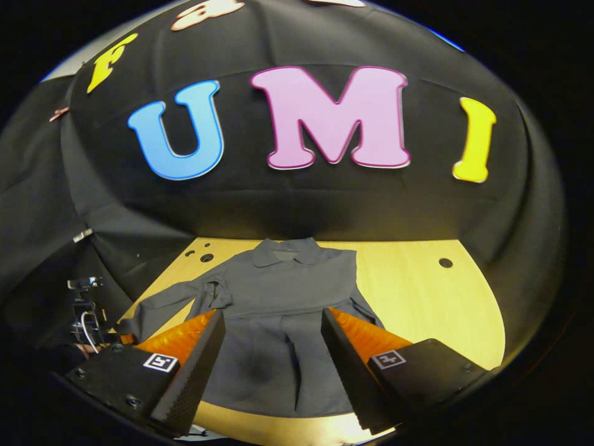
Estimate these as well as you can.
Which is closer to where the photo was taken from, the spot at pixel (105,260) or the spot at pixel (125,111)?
The spot at pixel (125,111)
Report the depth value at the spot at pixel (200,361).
69 mm
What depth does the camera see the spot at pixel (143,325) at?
362 mm
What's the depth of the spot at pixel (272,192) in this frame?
561 mm
